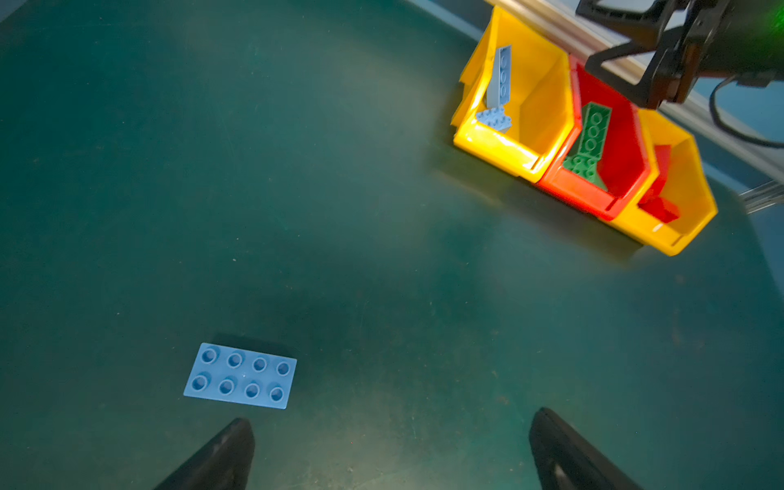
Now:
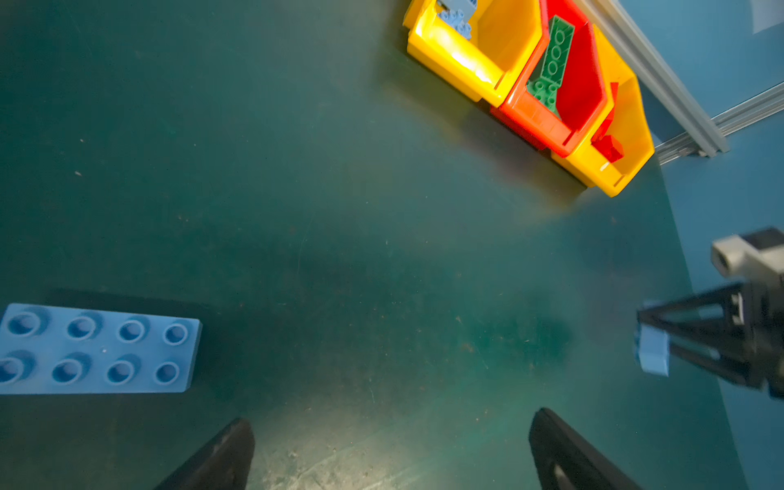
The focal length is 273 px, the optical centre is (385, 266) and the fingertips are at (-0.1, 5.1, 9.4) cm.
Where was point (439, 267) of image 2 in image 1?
[478, 324]
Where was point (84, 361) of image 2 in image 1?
[234, 382]
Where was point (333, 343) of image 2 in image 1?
[384, 384]
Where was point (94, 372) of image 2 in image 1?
[239, 389]
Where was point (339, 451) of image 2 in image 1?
[385, 474]
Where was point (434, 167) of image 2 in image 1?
[475, 237]
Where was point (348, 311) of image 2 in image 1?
[397, 359]
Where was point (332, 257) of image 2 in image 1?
[387, 315]
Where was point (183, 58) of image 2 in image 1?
[293, 175]
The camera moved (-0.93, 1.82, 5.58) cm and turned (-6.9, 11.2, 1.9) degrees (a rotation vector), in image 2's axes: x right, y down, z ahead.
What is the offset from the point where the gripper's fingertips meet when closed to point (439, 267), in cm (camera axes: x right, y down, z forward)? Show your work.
Match in image 1: (478, 324)
Lens distortion: small, but non-square pixels can throw off triangulation
Estimated depth ≈ 24.2 cm
Right of the camera = (x − centre x) × depth / focal length = (439 − 385) × 24.2 / 273 = 4.8 cm
Down from the camera = (y − centre y) × depth / focal length = (267 − 266) × 24.2 / 273 = 0.1 cm
Offset = (right, down, depth) − fingertips = (4.8, 0.1, 24.2) − (-0.1, 5.1, 9.4) = (4.9, -5.0, 14.8) cm
Is that point where the fingertips would close? no
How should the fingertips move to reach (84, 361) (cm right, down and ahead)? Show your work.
Match in image 1: (234, 382)
Lens distortion: small
With the camera's turn undone = (234, 382) rotated by (6.9, -11.2, -1.9) degrees = (169, 364)
Disparity in x = 169 − 84 = 85 px
Pixels from centre = 169 − 385 = -216 px
Depth = (focal length × move right − pixels from centre × move ahead) / disparity = (273 × (-0.93) − (-216) × 5.58) / 85 = (-253.89 − (-1205.28)) / 85 = 951.39 / 85 = 11.2 cm
Right of the camera ≈ -12.4 cm
Down from the camera ≈ 3.6 cm
Offset = (right, down, depth) − fingertips = (-12.4, 3.6, 11.2) − (-0.1, 5.1, 9.4) = (-12.3, -1.5, 1.8) cm
Is that point where the fingertips would close? no
